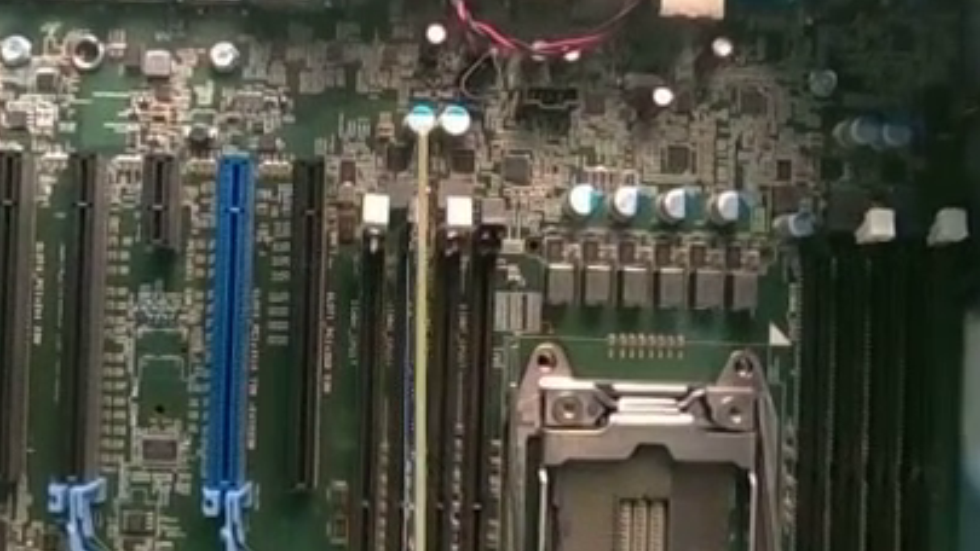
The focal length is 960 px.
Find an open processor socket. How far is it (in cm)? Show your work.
Pixel: (644, 532)
Edges: (503, 525), (779, 535)
Span in the image = √((779 − 503)² + (535 − 525)²) = 276 px
True span ≈ 7.8 cm
Depth = focal length × true span ÷ span in the image = 960 × 7.8 ÷ 276 = 27.1 cm
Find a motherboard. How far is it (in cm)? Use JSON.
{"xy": [153, 402], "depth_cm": 26.8}
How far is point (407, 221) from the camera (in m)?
0.260
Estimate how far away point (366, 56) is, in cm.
27.2
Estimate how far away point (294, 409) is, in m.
0.264
